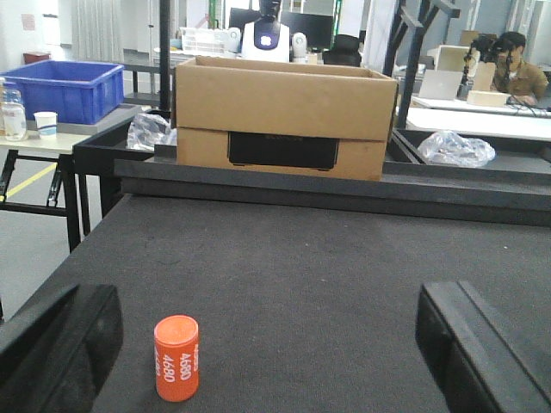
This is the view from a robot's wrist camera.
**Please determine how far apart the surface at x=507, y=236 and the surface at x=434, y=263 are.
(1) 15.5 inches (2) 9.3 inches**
(2) 9.3 inches

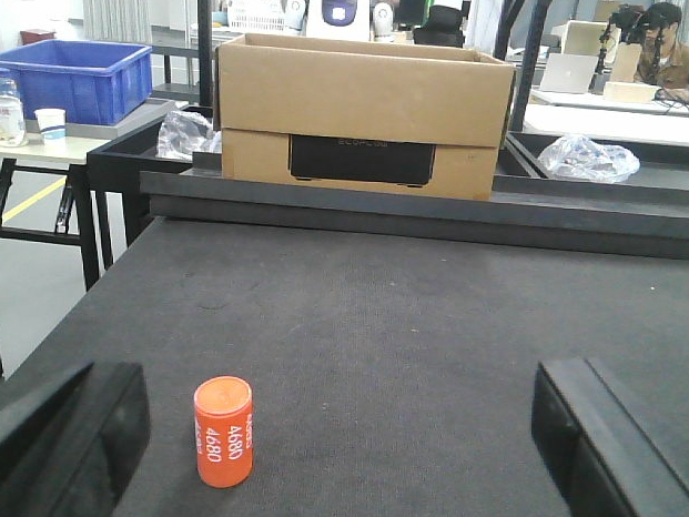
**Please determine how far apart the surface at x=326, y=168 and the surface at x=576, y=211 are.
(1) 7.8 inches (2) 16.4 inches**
(2) 16.4 inches

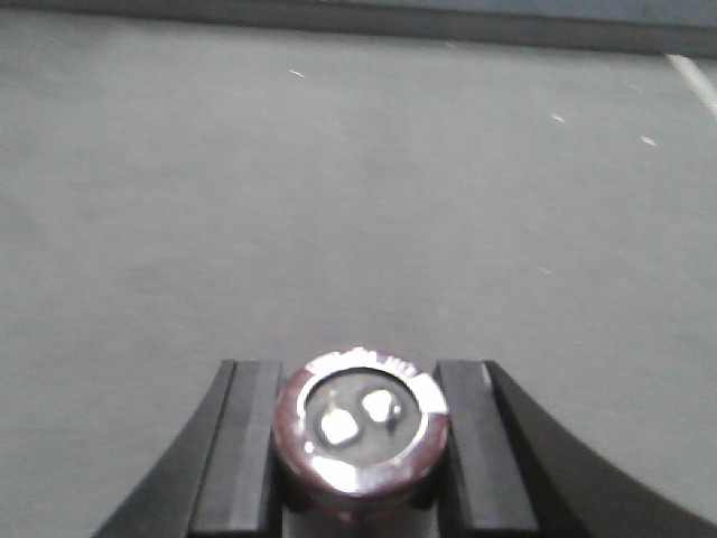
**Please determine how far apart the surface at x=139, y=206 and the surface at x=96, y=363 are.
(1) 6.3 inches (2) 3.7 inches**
(1) 6.3 inches

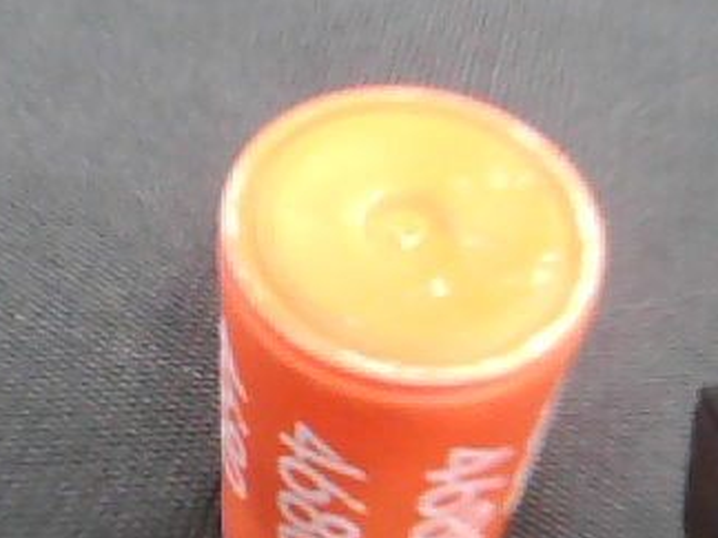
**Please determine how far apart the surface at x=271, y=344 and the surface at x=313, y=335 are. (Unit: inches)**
0.2 inches

